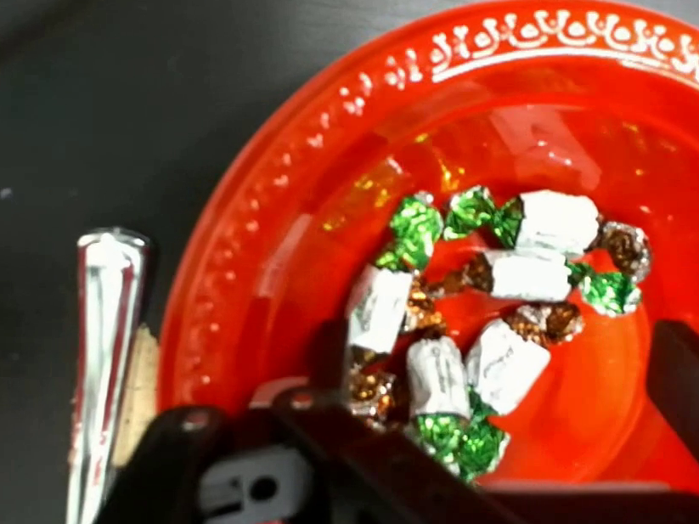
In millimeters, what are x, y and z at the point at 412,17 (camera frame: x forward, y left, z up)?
(179, -18, 70)

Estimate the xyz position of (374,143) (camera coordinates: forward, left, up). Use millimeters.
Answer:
(136, -6, 26)

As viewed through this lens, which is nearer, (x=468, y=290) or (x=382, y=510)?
(x=382, y=510)

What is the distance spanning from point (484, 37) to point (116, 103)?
0.10 meters

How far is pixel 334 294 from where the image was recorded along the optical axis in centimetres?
16.3

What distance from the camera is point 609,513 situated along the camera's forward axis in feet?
0.29

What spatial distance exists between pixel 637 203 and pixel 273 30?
0.368 feet

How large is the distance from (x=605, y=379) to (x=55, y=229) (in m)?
0.16

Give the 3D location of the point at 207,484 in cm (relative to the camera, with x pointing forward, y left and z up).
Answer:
(10.2, 2.3, -3.6)

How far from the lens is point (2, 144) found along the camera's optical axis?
16.4 cm

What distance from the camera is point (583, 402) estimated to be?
0.616ft

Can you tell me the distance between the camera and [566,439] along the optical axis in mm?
188

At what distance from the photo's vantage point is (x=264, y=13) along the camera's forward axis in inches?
6.80

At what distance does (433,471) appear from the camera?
9.0cm

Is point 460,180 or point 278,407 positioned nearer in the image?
point 278,407

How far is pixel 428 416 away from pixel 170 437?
77 mm

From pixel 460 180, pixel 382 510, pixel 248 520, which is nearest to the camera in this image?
pixel 382 510

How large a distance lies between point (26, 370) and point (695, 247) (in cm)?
18.5

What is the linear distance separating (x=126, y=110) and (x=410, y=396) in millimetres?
107

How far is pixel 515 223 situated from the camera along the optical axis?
0.17 metres

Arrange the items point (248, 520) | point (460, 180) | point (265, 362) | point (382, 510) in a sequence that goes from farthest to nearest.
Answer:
point (460, 180) → point (265, 362) → point (248, 520) → point (382, 510)

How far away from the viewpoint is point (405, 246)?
16.3cm
